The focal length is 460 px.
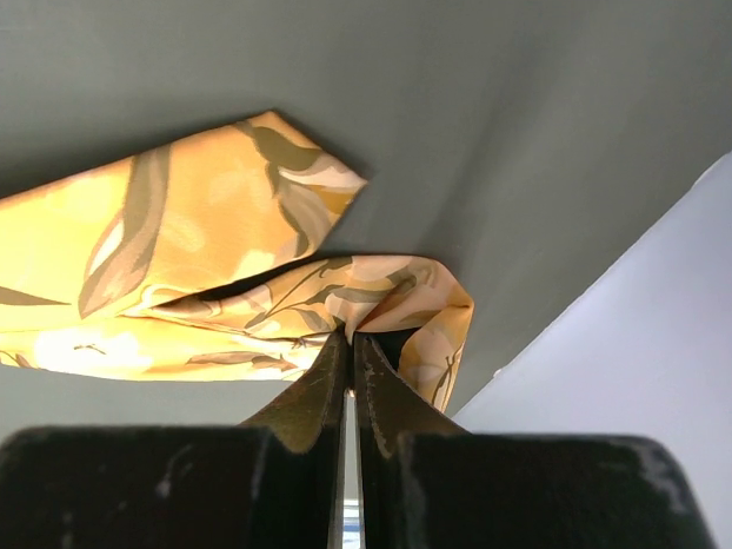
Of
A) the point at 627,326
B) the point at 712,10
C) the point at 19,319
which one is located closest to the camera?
the point at 712,10

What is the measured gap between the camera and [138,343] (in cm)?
12.1

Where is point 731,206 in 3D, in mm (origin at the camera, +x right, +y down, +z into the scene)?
(91, -17, 114)

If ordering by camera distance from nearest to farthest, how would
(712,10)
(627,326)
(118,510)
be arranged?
(118,510), (712,10), (627,326)

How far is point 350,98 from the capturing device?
0.088m

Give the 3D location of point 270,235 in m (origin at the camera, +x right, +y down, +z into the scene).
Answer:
(-0.021, -0.009, 0.100)

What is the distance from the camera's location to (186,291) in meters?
0.106

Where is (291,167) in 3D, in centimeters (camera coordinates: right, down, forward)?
(-1.5, -2.2, 9.3)

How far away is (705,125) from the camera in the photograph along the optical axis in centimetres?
9.7

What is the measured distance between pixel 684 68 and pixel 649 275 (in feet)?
0.213

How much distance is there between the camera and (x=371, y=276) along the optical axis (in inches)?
4.70

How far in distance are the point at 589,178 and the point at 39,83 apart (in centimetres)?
11.3

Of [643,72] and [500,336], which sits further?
[500,336]

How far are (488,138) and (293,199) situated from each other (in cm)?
4.3

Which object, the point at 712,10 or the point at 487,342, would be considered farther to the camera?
the point at 487,342

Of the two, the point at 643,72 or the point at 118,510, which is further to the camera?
the point at 643,72

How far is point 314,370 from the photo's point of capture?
0.107m

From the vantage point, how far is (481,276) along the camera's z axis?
0.131 metres

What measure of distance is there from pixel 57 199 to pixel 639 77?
116mm

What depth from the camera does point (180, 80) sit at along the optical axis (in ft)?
0.270

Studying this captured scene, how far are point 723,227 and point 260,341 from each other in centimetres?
12.6

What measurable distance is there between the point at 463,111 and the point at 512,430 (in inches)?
6.93

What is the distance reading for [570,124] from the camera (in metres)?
0.095
